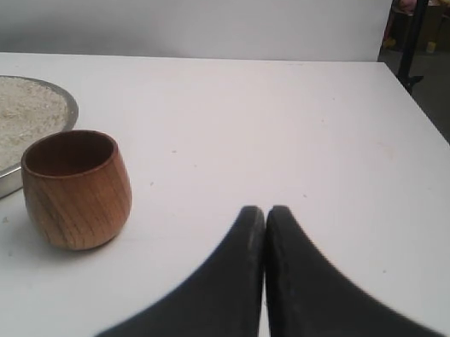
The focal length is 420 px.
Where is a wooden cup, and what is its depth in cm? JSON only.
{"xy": [78, 198], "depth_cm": 30.1}
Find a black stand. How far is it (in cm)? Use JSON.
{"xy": [406, 53], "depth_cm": 76.4}
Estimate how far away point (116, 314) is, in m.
0.29
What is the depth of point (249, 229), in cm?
10.5
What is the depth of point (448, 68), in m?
2.99
